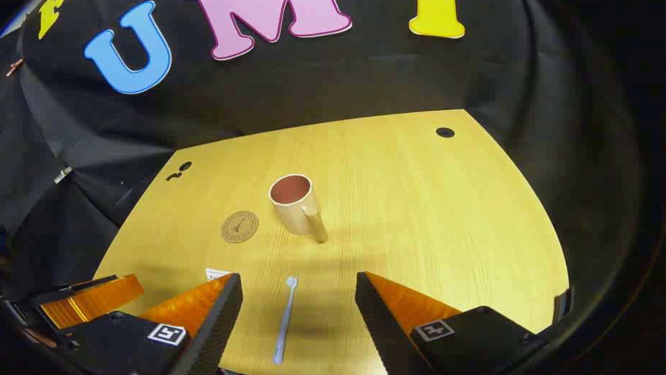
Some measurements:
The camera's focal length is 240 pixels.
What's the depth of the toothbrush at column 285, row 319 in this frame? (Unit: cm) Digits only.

29.5

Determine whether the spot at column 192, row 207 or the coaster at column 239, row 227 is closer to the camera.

coaster at column 239, row 227

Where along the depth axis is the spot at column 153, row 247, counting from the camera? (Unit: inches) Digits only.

17.0

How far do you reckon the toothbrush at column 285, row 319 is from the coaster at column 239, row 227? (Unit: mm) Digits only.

242

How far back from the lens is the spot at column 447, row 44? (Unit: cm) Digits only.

44.0

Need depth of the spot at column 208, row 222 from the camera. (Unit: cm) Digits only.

47.7

